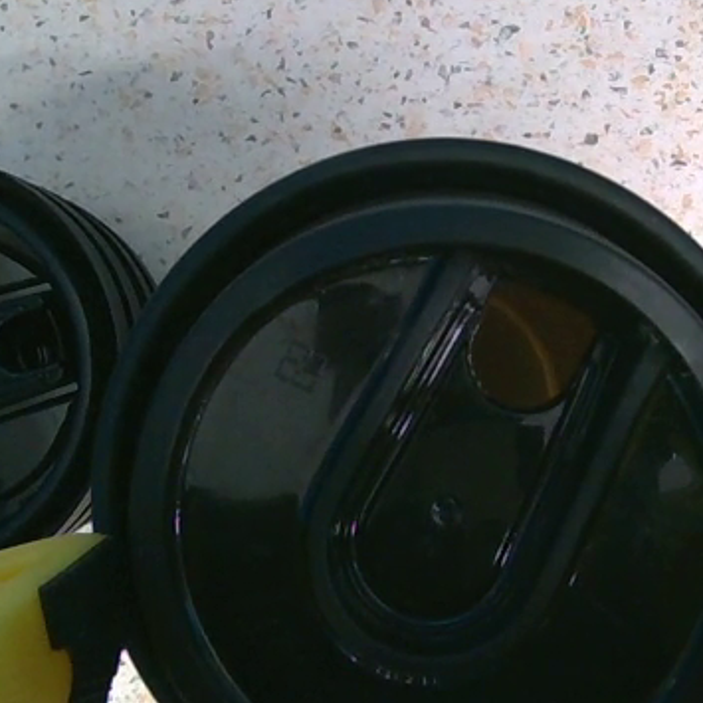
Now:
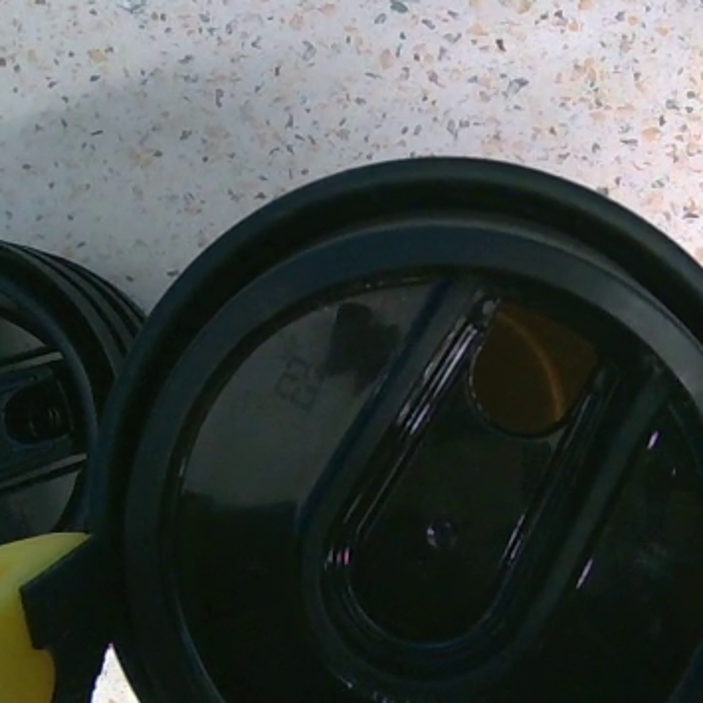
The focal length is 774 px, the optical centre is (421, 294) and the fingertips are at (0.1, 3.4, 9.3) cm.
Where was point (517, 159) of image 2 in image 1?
[508, 109]
